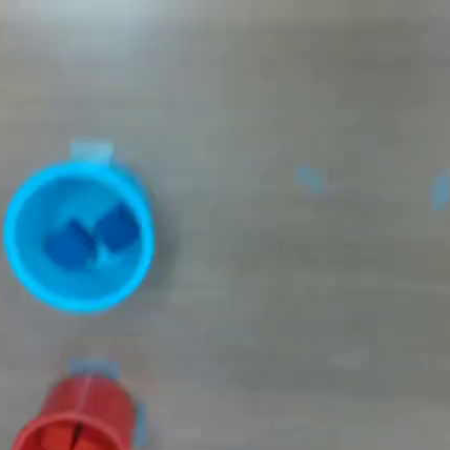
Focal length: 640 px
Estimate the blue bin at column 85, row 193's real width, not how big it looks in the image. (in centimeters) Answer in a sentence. The blue bin at column 85, row 193 is roughly 9.9 centimeters across.
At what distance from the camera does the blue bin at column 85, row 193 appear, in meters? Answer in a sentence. The estimated depth of the blue bin at column 85, row 193 from the camera is 0.479 meters.
